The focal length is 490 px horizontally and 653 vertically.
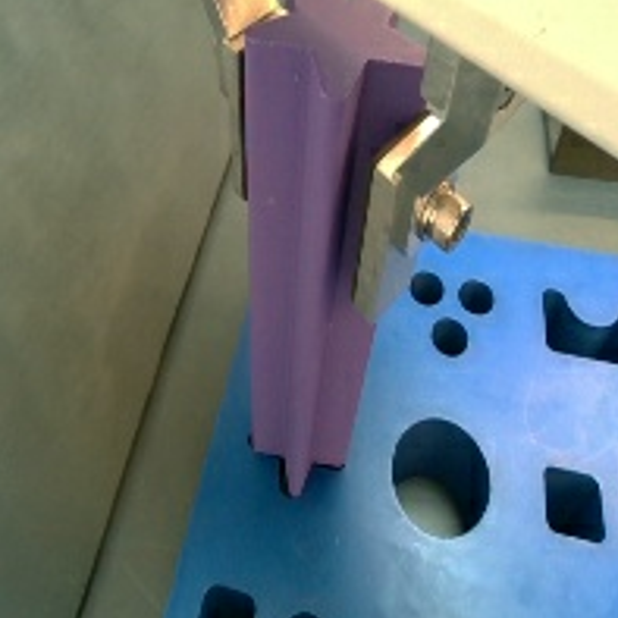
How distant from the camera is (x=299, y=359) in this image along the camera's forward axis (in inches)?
6.63

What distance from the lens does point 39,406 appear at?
236 millimetres

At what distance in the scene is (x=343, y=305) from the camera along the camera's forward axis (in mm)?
165

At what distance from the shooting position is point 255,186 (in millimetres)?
145

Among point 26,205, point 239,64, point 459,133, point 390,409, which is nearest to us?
point 459,133

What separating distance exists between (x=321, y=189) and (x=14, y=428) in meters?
0.183

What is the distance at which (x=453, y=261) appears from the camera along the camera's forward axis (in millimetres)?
275

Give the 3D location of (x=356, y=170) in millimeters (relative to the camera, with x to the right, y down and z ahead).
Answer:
(13, -29, 139)

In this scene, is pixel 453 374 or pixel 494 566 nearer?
pixel 494 566

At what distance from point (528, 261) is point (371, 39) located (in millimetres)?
183

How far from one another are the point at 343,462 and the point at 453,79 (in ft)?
0.462

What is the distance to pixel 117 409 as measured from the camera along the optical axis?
268mm

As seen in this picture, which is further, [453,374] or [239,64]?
[453,374]

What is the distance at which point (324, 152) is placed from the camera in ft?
0.410

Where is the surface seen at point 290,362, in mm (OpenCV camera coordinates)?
(-7, 14, 175)

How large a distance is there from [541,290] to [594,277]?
3.1 centimetres

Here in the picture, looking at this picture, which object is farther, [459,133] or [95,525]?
[95,525]

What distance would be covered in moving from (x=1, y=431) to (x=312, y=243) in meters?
0.173

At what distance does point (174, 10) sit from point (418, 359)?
11.14 inches

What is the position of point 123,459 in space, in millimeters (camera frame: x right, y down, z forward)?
(-102, 62, 264)

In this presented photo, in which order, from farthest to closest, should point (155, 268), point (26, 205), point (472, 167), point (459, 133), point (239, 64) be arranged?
1. point (472, 167)
2. point (155, 268)
3. point (26, 205)
4. point (239, 64)
5. point (459, 133)

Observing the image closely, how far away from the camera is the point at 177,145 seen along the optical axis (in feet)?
1.146

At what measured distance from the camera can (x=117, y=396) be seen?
0.885 feet
